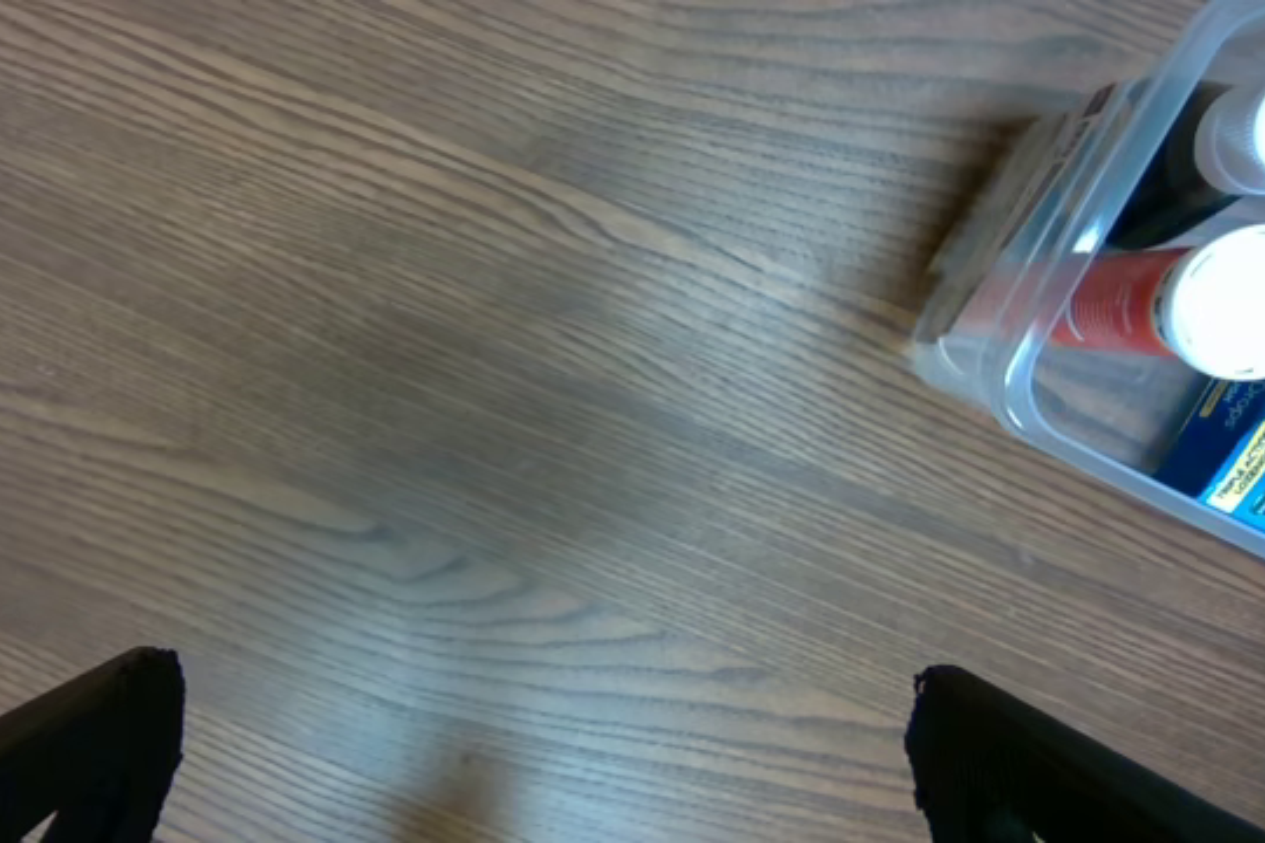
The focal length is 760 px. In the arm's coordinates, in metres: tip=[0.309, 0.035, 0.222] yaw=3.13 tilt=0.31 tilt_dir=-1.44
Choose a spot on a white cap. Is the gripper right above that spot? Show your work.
White cap: pixel (1226, 291)
Spot straight below the gripper: (566, 424)
Gap right in the image ≈ 0.152 m
Gap up in the image ≈ 0.054 m
Image right, in the arm's axes = (cos(yaw), sin(yaw)) = (cos(3.13), sin(3.13)) = (-1.000, 0.012)
Image up, in the arm's axes = (-sin(yaw), cos(yaw)) = (-0.012, -1.000)
Move = gap right * image right + gap up * image up = 0.152 * (-1.000, 0.012) + 0.054 * (-0.012, -1.000) = (-0.153, -0.052) m
Goal = tip + move = (0.309, 0.035) + (-0.153, -0.052) = (0.156, -0.017) m
Length of the move = sqrt((-0.153)^2 + (-0.052)^2) = 0.162 m
Lined up (within 0.02 m)? 0.162 >= 0.02, so no
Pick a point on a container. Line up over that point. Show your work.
Container: pixel (1090, 401)
Spot straight below the gripper: (566, 424)
Gap right in the image ≈ 0.215 m
Gap up in the image ≈ 0.013 m
Image right, in the arm's axes = (cos(yaw), sin(yaw)) = (cos(3.13), sin(3.13)) = (-1.000, 0.012)
Image up, in the arm's axes = (-sin(yaw), cos(yaw)) = (-0.012, -1.000)
Move = gap right * image right + gap up * image up = 0.215 * (-1.000, 0.012) + 0.013 * (-0.012, -1.000) = (-0.215, -0.010) m
Goal = tip + move = (0.309, 0.035) + (-0.215, -0.010) = (0.094, 0.025) m
Length of the move = sqrt((-0.215)^2 + (-0.010)^2) = 0.215 m
Already lined up (within 0.02 m)? 0.215 >= 0.02, so no
